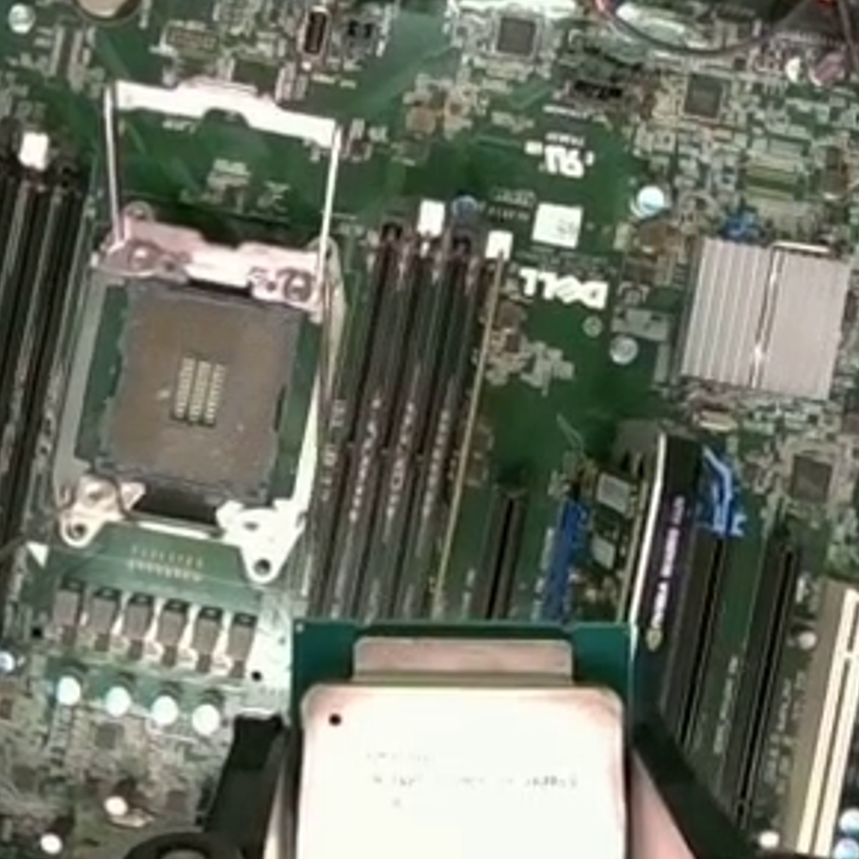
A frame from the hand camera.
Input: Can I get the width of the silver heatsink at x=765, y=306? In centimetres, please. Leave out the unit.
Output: 4.4
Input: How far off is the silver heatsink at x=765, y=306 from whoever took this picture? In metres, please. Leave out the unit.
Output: 0.339
